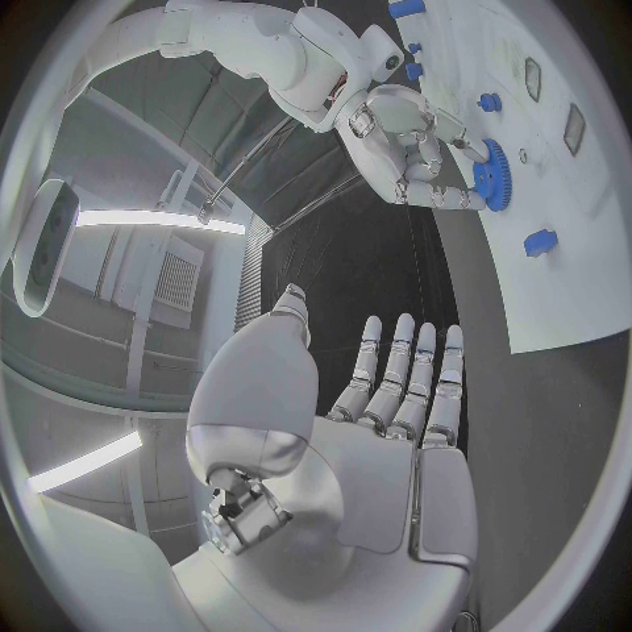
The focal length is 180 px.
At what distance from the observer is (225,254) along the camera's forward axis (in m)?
2.04

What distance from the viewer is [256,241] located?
5.790 ft

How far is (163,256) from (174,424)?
1.52 m

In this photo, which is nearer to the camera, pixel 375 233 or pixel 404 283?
pixel 404 283

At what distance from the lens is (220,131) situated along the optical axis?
0.80 meters

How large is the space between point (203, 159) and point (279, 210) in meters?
0.67

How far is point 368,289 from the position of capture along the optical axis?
81.7cm

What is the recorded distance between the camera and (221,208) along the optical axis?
2.00 m

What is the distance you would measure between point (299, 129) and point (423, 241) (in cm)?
88.9

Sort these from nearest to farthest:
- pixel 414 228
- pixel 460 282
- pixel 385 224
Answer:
pixel 460 282 → pixel 414 228 → pixel 385 224

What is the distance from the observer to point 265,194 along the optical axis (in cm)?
121.7

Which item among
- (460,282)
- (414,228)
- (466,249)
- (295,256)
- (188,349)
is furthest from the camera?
(188,349)

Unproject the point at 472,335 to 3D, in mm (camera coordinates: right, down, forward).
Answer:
(287, 27, 263)

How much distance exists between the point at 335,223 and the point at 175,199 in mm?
2279

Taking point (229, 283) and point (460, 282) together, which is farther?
point (229, 283)

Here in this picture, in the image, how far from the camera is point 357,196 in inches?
35.48

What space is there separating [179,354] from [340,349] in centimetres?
211.7

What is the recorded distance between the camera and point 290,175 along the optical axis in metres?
1.12

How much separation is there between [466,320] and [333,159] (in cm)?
115.6

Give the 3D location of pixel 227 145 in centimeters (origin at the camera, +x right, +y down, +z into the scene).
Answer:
(-58.8, -89.1, 88.2)

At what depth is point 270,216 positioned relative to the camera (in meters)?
1.40

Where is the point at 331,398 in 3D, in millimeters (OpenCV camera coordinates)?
(68, 336, 900)

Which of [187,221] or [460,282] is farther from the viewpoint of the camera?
[187,221]
